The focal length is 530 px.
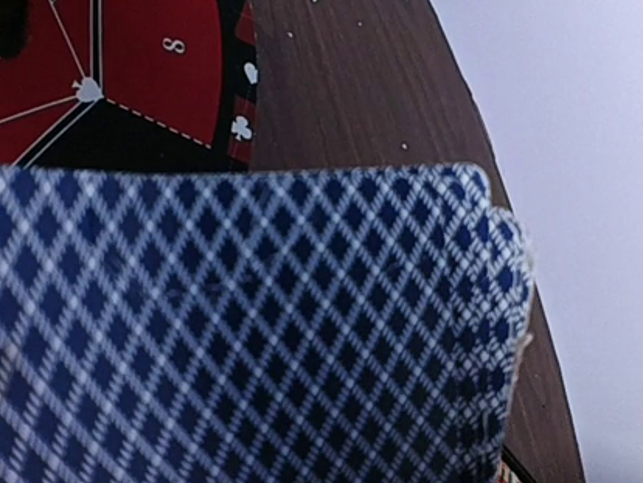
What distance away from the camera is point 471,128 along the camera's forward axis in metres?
0.478

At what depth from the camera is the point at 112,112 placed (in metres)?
0.254

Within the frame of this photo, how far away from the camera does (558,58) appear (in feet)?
1.414

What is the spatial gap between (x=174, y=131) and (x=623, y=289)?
401 millimetres

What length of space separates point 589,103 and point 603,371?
255mm

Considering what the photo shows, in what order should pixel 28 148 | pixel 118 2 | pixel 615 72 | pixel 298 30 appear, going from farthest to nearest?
pixel 615 72 > pixel 298 30 > pixel 118 2 > pixel 28 148

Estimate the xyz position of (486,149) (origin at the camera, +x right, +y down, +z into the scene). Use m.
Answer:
(0.159, -0.088, 0.486)

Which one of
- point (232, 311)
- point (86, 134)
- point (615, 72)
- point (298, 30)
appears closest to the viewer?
point (232, 311)

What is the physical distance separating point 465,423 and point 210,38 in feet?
0.981

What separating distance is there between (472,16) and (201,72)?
0.315 meters

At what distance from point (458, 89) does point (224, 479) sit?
0.487 m

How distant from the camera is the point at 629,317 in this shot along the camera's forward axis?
428mm

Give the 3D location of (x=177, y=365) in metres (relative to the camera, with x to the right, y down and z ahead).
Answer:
(-0.014, 0.012, 0.048)

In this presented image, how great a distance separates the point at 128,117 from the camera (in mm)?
259

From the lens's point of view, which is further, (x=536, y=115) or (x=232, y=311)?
(x=536, y=115)

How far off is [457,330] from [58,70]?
25.3 centimetres

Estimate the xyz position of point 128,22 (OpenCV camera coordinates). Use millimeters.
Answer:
(-111, -125, 271)

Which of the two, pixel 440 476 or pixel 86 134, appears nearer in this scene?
pixel 440 476

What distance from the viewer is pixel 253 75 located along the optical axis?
1.051ft

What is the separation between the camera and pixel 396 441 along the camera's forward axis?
0.059 meters

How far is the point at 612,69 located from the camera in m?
0.398

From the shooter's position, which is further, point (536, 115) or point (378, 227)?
point (536, 115)

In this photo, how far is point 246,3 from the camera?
1.086ft
